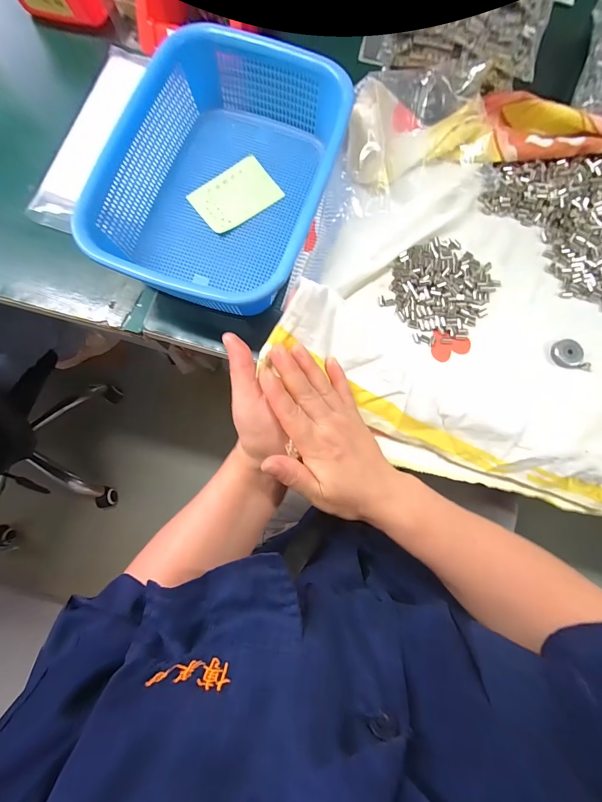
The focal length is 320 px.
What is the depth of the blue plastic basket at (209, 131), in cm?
34.1
